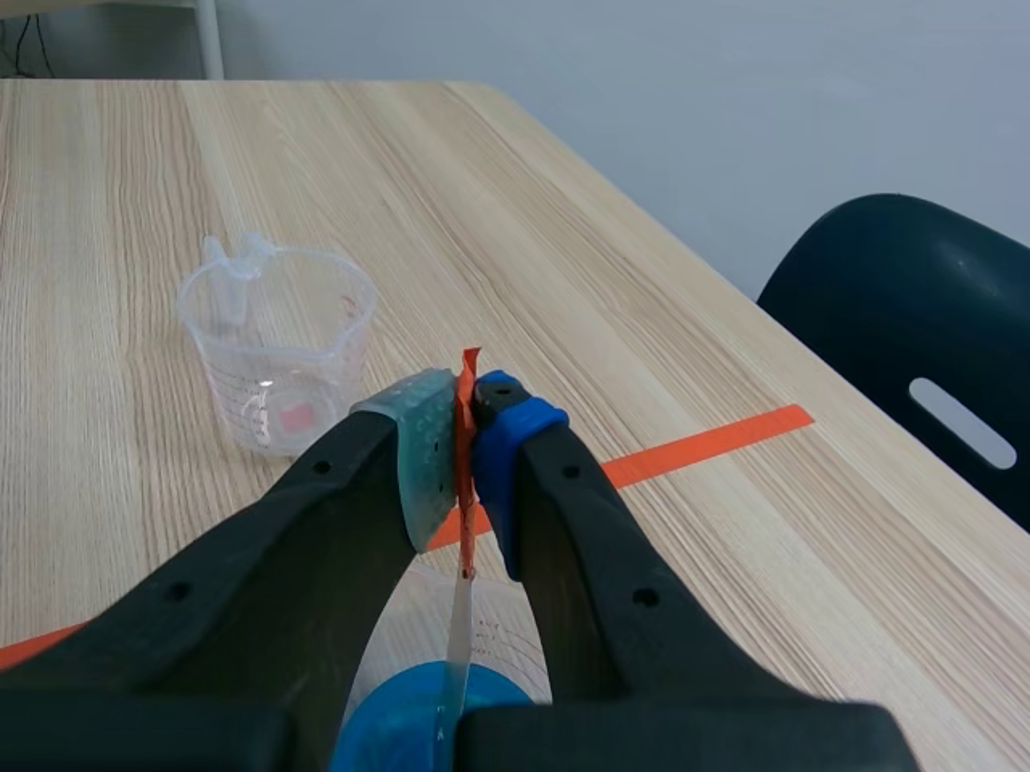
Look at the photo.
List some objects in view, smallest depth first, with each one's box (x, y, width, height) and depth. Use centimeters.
- clear plastic measuring cup: [177, 233, 198, 222]; 37.1 cm
- orange tape strip: [0, 405, 814, 264]; 38.1 cm
- dark plastic chair: [758, 195, 272, 336]; 61.3 cm

